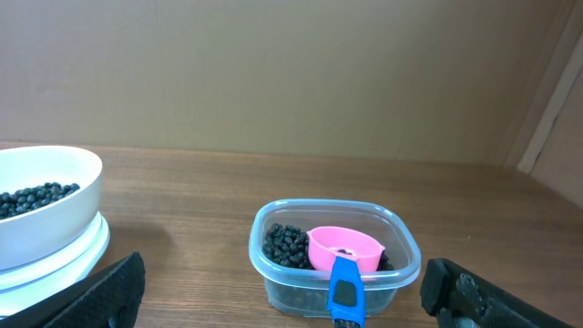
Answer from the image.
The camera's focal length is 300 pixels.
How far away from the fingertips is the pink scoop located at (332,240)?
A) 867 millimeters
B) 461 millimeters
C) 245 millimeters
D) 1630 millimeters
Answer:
C) 245 millimeters
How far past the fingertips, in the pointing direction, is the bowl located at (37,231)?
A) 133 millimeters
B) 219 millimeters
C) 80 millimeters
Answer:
A) 133 millimeters
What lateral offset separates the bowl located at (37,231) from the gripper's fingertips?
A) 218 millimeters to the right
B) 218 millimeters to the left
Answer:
B) 218 millimeters to the left
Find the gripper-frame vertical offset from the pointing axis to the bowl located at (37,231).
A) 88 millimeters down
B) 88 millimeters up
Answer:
A) 88 millimeters down
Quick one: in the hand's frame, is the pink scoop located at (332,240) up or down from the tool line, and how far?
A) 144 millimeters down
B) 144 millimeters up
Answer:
A) 144 millimeters down
